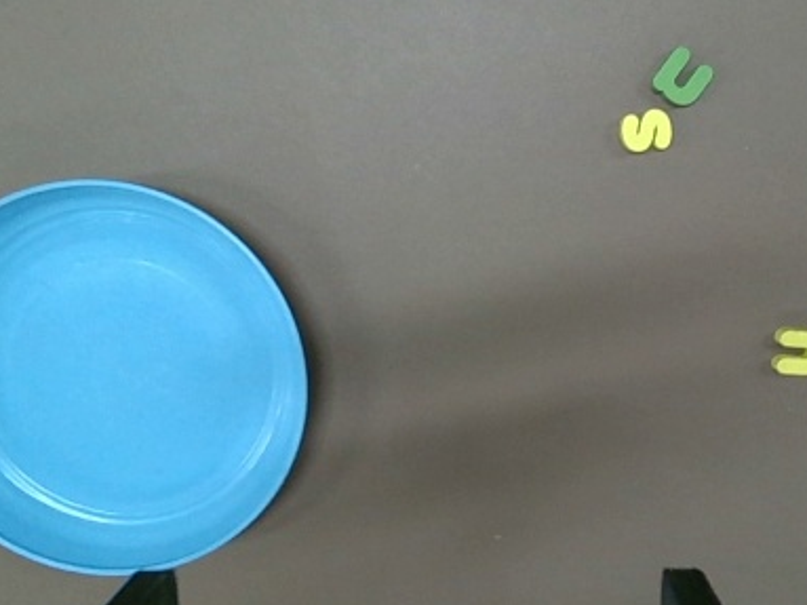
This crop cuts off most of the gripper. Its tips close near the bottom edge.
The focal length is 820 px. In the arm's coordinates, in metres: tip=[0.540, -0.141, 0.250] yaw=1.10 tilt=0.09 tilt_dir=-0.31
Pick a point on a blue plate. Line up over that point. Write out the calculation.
Blue plate: at (104, 378)
Where the gripper would land: (447, 313)
Gap right in the picture ≈ -0.173 m
Gap up in the picture ≈ -0.028 m
Picture right, in the arm's axes = (cos(yaw), sin(yaw)) = (cos(1.10), sin(1.10)) = (0.454, 0.891)
Picture up, in the arm's axes = (-sin(yaw), cos(yaw)) = (-0.891, 0.454)
Move = gap right × picture right + gap up × picture up = -0.173 × (0.454, 0.891) + (-0.028) × (-0.891, 0.454) = (-0.054, -0.167) m
Target = tip + move = (0.540, -0.141) + (-0.054, -0.167) = (0.486, -0.308) m
Length of the move = √((-0.054)² + (-0.167)²) = 0.176 m
Lined up before moving (within 0.02 m)? 0.176 ≥ 0.02, so no
